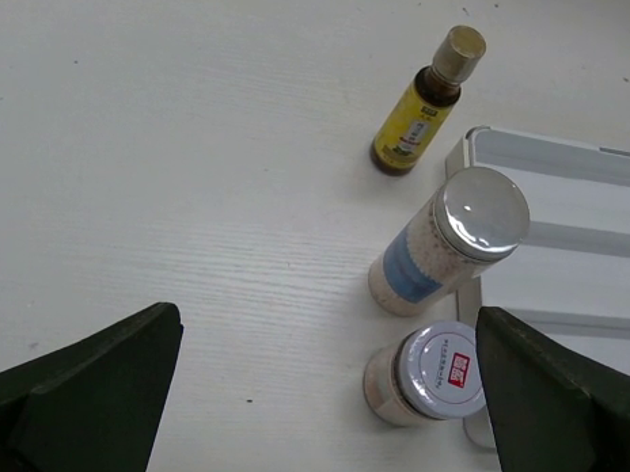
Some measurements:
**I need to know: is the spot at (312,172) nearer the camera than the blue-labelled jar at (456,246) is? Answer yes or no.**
No

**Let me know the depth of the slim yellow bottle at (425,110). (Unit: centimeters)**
39.8 cm

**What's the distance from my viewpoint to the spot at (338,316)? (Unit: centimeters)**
42.3 cm

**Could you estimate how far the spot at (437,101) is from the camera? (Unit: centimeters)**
38.9 cm

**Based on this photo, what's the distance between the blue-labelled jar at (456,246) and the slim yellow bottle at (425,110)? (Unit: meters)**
0.137 m

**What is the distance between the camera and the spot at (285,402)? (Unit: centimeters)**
39.0 cm

